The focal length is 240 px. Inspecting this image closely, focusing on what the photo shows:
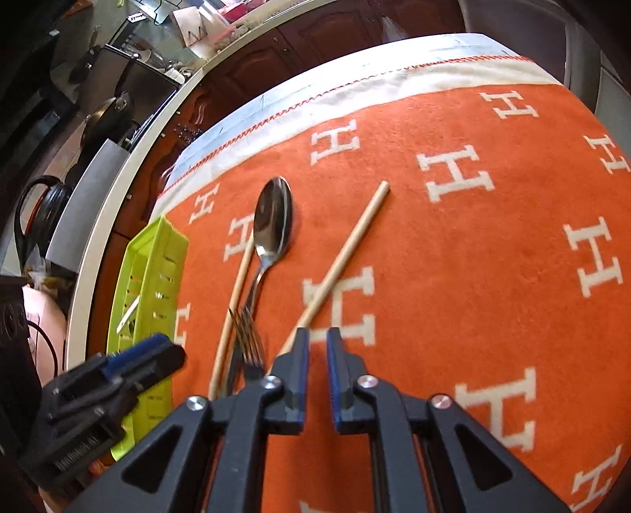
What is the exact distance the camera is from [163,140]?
0.504 m

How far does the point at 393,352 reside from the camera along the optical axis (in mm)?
116

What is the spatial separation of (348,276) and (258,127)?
257 mm

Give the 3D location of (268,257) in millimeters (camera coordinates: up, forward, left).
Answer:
(10, 173, 35)

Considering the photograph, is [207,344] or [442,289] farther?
[207,344]

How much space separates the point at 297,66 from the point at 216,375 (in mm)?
1074

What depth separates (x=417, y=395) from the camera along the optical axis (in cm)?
10.2

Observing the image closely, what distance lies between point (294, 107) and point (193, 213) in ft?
0.608

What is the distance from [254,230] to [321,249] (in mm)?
57

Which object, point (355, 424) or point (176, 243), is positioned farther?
point (176, 243)

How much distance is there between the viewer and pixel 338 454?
10.6 cm

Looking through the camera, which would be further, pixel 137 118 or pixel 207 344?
pixel 137 118

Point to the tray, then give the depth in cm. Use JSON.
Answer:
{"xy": [150, 284], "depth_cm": 19.4}

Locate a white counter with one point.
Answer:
[114,192]

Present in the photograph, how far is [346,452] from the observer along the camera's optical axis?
105 mm

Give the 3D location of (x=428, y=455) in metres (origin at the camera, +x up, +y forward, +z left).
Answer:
(-0.055, 0.051, -0.034)

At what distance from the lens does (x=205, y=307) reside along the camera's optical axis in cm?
19.7

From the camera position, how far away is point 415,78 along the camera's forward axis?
0.178 m

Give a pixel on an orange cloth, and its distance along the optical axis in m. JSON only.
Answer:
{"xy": [493, 245], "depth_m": 0.106}

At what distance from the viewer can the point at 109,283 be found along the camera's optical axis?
0.344 m
